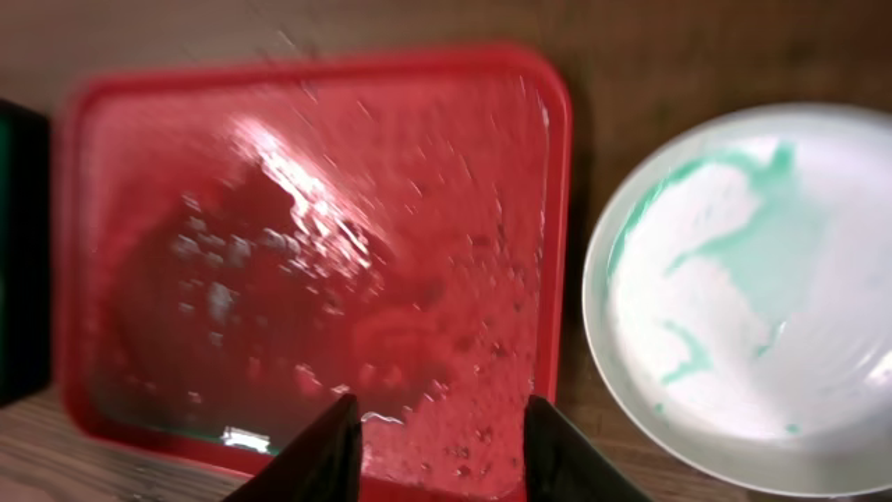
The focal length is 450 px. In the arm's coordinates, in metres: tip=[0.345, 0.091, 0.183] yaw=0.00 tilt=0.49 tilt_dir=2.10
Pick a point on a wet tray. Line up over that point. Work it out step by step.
Wet tray: at (311, 208)
Going straight down, the gripper lands at: (522, 303)
Gap right in the picture: about -0.149 m
Gap up in the picture: about 0.061 m
Picture right, in the arm's axes = (cos(yaw), sin(yaw)) = (cos(0.00), sin(0.00)) = (1.000, 0.000)
Picture up, in the arm's axes = (-sin(yaw), cos(yaw)) = (0.000, 1.000)
Move = gap right * picture right + gap up * picture up = -0.149 * (1.000, 0.000) + 0.061 * (0.000, 1.000) = (-0.149, 0.061) m
New position = tip + move = (0.345, 0.091) + (-0.149, 0.061) = (0.196, 0.152) m
Distance to move = sqrt((-0.149)^2 + 0.061^2) = 0.161 m
Lined up before the move (within 0.02 m)? 0.161 >= 0.02, so no
